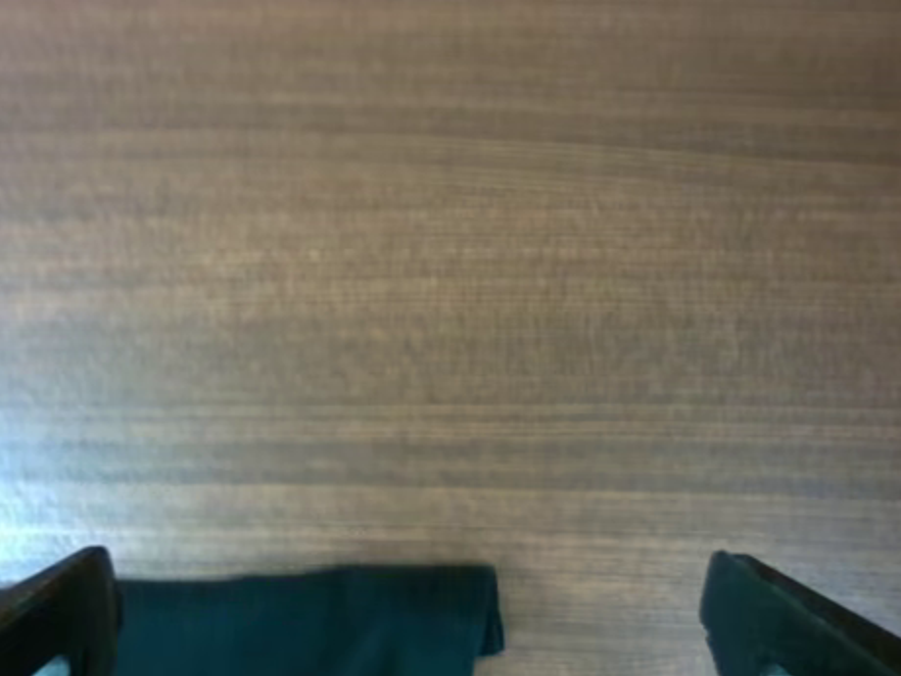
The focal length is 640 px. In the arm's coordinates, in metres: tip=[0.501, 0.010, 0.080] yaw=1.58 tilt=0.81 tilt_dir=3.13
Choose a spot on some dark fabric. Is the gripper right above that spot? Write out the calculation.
Dark fabric: pixel (355, 633)
Where the gripper would land: (418, 593)
Gap right in the image: about -0.017 m
Gap up in the image: about -0.010 m
Image right, in the arm's axes = (cos(yaw), sin(yaw)) = (cos(1.58), sin(1.58)) = (-0.009, 1.000)
Image up, in the arm's axes = (-sin(yaw), cos(yaw)) = (-1.000, -0.009)
Move = gap right * image right + gap up * image up = -0.017 * (-0.009, 1.000) + (-0.010) * (-1.000, -0.009) = (0.010, -0.017) m
New position = tip + move = (0.501, 0.010) + (0.010, -0.017) = (0.511, -0.007) m
Length of the move = sqrt(0.010^2 + (-0.017)^2) = 0.01972 m
Lined up (within 0.02 m)? 0.01972 < 0.02, so yes
